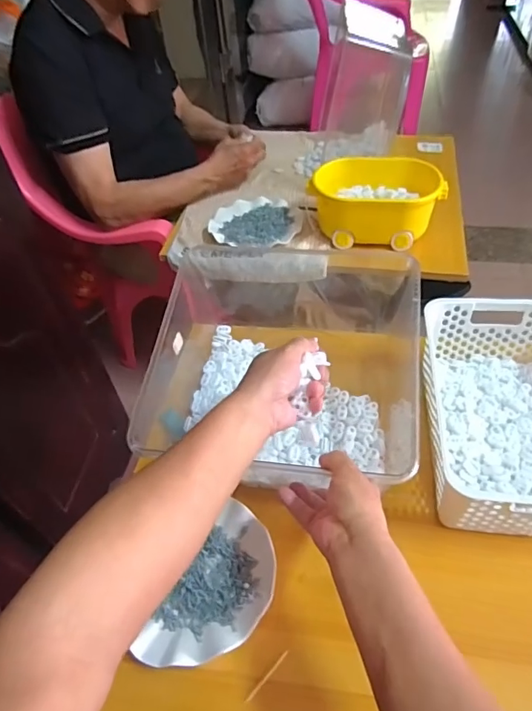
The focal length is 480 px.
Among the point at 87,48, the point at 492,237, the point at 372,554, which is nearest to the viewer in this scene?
the point at 372,554

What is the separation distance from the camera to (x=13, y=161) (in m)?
1.080

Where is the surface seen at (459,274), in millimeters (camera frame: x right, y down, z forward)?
(361, -145, 903)

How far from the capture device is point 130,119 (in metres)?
1.105

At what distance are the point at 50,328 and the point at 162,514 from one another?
0.627 m

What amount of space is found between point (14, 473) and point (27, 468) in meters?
0.025

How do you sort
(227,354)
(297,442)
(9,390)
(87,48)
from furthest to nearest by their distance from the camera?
(87,48) → (9,390) → (227,354) → (297,442)

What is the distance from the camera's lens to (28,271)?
805 mm

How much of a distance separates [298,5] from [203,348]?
229.1cm

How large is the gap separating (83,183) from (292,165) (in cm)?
48.0

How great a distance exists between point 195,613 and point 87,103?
3.146 feet

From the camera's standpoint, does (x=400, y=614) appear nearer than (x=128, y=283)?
Yes

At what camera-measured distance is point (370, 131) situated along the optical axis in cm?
118.8

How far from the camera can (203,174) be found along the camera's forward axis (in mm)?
1064

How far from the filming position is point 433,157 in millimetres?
1219

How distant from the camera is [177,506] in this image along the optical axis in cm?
35.1

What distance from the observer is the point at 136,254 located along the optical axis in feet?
3.981

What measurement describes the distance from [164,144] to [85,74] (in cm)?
27.0

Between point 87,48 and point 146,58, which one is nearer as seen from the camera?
point 87,48

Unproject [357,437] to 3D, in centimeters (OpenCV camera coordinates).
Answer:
(11.8, 10.7, 59.9)

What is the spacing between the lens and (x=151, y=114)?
3.844 feet

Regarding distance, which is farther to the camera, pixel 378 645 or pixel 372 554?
pixel 372 554

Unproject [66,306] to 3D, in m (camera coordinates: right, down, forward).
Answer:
(-0.376, -0.087, 0.941)
